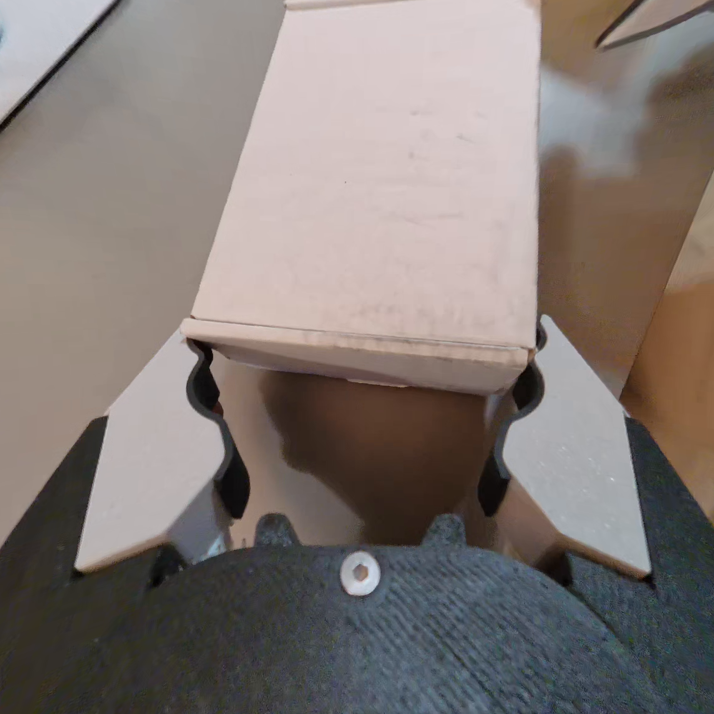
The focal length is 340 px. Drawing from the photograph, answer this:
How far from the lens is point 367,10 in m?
0.14

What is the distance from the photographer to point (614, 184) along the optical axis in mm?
167

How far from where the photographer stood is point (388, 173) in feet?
0.37

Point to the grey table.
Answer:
[96, 226]

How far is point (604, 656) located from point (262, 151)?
15.5 centimetres

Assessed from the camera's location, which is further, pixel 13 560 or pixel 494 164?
pixel 494 164

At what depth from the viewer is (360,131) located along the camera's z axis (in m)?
0.12

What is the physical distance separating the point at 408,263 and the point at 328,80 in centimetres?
8.8

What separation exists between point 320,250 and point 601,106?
193 mm

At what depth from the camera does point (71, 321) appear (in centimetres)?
17.8

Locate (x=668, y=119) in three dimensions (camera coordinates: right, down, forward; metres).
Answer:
(0.168, -0.129, 0.172)

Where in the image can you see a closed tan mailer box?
[377, 169]

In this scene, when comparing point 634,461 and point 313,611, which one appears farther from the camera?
point 634,461

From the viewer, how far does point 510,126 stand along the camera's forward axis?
0.11 metres

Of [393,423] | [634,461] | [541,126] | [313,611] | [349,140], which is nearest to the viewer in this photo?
[313,611]

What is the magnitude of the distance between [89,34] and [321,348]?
0.30 metres

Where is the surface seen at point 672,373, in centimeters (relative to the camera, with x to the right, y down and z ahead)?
(20.6, 1.0, 21.3)

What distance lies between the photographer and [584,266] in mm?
160

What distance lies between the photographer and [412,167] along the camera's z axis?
0.11 m
